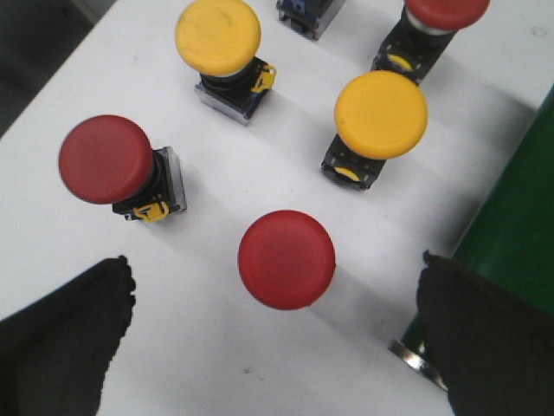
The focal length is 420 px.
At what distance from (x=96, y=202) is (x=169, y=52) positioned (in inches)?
5.05

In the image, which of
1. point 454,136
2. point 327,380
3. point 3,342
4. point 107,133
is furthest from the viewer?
point 454,136

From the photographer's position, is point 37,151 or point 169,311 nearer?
point 169,311

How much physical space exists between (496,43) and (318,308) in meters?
0.190

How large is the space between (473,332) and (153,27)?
0.254m

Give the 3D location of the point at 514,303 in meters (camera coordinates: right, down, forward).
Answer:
(0.043, 0.021, 0.078)

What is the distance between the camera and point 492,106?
0.251 meters

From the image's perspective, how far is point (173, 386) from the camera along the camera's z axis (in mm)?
227

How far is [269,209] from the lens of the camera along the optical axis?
0.244 metres

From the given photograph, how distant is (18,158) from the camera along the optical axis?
0.836 ft

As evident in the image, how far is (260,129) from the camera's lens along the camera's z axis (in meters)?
0.253

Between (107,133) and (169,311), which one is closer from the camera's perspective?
(107,133)

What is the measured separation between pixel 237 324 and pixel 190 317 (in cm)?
2.7

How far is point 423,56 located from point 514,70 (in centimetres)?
7.6

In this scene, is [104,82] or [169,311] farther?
[104,82]

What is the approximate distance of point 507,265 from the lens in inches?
6.58

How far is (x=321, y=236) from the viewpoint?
0.549ft

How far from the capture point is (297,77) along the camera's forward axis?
10.21 inches

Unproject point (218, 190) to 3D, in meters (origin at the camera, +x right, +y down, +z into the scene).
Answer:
(-0.035, 0.001, 0.247)

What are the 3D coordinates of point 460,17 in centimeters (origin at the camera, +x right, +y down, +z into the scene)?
(7.9, -7.4, 18.5)

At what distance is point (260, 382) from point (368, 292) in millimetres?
75

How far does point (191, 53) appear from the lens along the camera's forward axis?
7.23 inches

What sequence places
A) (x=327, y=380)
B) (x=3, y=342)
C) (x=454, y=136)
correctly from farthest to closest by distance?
(x=454, y=136) → (x=327, y=380) → (x=3, y=342)
